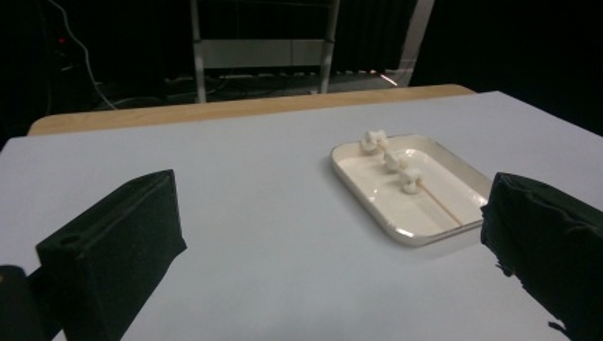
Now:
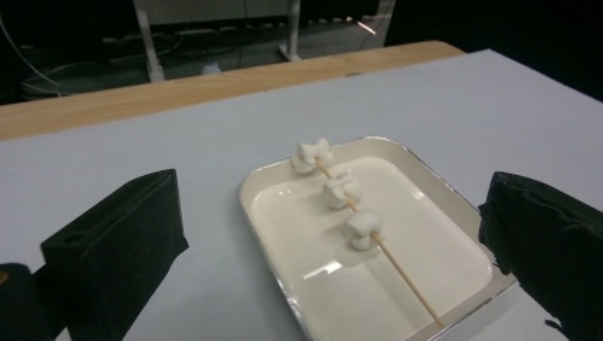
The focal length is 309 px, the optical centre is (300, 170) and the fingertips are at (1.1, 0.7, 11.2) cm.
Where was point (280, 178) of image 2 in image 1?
[352, 154]
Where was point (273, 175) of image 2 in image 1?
[349, 150]
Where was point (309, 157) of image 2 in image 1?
[373, 139]
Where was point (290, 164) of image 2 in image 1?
[360, 144]
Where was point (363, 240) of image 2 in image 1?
[411, 185]
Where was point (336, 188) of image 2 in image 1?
[393, 155]
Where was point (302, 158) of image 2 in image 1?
[368, 140]
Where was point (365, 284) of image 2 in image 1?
[414, 209]
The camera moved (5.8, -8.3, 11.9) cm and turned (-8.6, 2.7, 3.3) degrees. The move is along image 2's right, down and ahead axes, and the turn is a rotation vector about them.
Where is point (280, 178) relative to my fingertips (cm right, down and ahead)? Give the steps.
In image 1: (352, 154)
Lens distortion: small
Corrected for the turn = (352, 154) rotated by (8.6, -2.7, -3.3) degrees = (336, 104)
Shift in y = 104 - 178 = -74 px
Pixels from centre = 104 - 170 = -66 px
Depth = (focal length × move down - pixels from centre × move ahead) / shift = (309 × (-8.3) - (-66) × 11.9) / (-74) = (-2564.7 - (-785.4)) / (-74) = -1779.3 / (-74) = 24.0 cm
Right of the camera = (x - centre x) × depth / focal length = (280 - 300) × 24.0 / 309 = -1.6 cm
Down from the camera = (y - centre y) × depth / focal length = (178 - 170) × 24.0 / 309 = 0.6 cm
From the fingertips = (right, down, depth) - fingertips = (-1.6, 0.6, 24.0) - (1.1, 0.7, 11.2) = (-2.7, -0.1, 12.8) cm
Between the fingers? no
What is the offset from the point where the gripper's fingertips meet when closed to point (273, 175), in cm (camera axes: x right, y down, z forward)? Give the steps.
In image 1: (349, 150)
Lens distortion: small
Corrected for the turn = (349, 150) rotated by (8.6, -2.7, -3.3) degrees = (332, 100)
Shift in y = 100 - 175 = -75 px
Pixels from centre = 100 - 170 = -70 px
Depth = (focal length × move down - pixels from centre × move ahead) / shift = (309 × (-8.3) - (-70) × 11.9) / (-75) = (-2564.7 - (-833)) / (-75) = -1731.7 / (-75) = 23.1 cm
Right of the camera = (x - centre x) × depth / focal length = (273 - 300) × 23.1 / 309 = -2.0 cm
Down from the camera = (y - centre y) × depth / focal length = (175 - 170) × 23.1 / 309 = 0.4 cm
From the fingertips = (right, down, depth) - fingertips = (-2.0, 0.4, 23.1) - (1.1, 0.7, 11.2) = (-3.1, -0.3, 11.9) cm
Between the fingers? no
